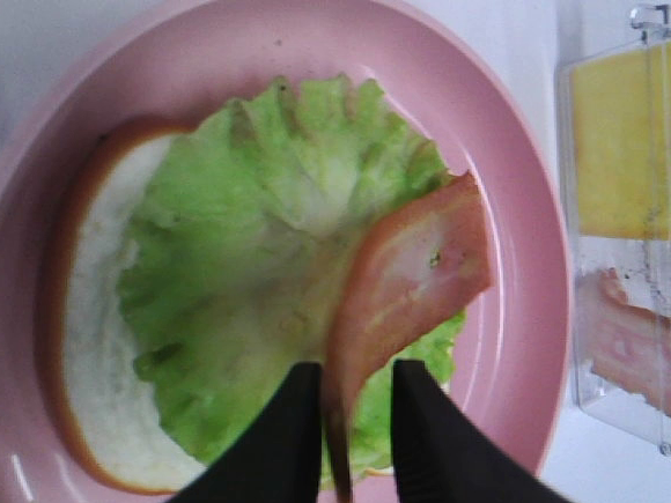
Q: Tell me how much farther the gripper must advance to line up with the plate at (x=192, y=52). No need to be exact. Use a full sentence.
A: The plate at (x=192, y=52) lies ahead of the gripper tips, along the gripper axis, by 5 centimetres.
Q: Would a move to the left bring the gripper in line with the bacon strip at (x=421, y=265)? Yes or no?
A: no
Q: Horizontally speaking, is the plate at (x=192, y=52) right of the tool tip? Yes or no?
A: no
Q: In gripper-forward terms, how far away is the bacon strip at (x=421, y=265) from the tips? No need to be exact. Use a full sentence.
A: The forward offset of the bacon strip at (x=421, y=265) from the gripper's fingertips along the gripper's axis is 6 centimetres.
